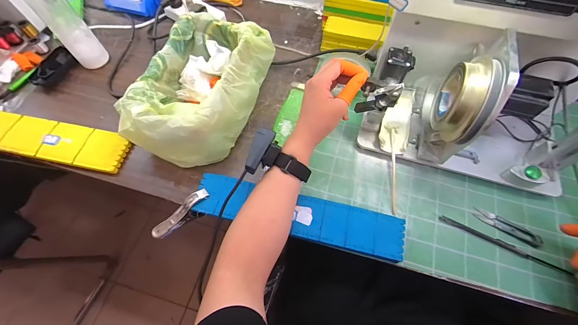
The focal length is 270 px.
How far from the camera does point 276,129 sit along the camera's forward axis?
0.52 meters

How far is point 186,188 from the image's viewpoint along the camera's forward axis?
1.590ft

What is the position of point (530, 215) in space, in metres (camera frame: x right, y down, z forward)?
(0.399, 0.087, 0.438)

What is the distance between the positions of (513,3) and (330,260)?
45.7cm

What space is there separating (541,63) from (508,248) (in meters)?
0.29

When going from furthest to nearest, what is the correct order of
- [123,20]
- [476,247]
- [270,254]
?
[123,20] > [476,247] > [270,254]

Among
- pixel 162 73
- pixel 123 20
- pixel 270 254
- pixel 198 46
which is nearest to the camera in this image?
pixel 270 254

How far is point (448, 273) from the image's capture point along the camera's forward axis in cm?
40.6

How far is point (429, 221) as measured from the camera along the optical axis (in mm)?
441

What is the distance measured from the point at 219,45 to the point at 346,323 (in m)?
0.56

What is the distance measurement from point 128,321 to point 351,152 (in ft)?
3.53

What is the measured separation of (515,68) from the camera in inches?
12.53

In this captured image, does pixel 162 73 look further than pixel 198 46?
No

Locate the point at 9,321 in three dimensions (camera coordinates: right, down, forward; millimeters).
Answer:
(-1032, 586, 979)

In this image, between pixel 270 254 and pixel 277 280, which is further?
pixel 277 280

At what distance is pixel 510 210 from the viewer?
1.438 feet

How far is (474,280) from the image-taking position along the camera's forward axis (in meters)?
0.40

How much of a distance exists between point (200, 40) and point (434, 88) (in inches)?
17.74

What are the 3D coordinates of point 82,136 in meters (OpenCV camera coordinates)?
(-0.402, -0.051, 0.516)

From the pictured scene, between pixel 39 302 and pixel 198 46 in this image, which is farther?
pixel 39 302

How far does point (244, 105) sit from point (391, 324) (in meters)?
0.47

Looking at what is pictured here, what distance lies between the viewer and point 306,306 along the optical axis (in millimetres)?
455

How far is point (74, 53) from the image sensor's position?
576 millimetres
